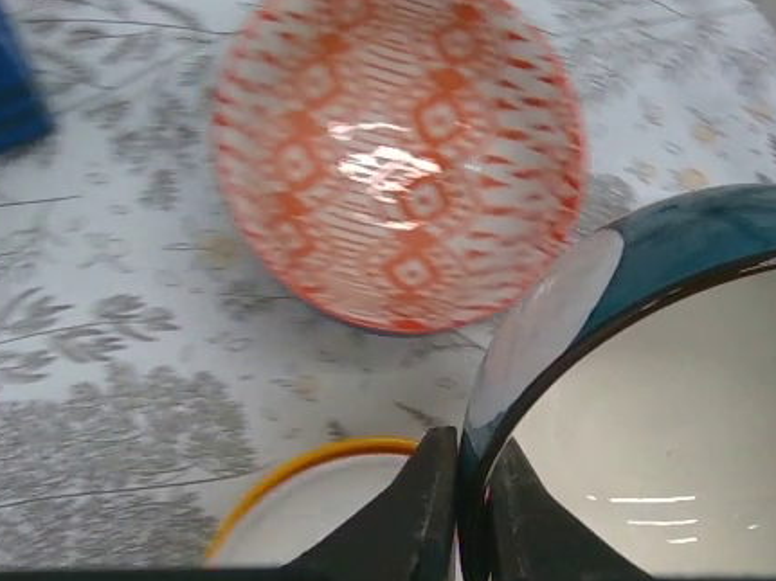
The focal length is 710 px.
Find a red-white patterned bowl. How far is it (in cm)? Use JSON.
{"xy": [398, 148], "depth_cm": 26.4}
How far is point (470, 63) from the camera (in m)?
0.249
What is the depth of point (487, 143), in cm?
26.3
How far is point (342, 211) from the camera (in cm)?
25.9
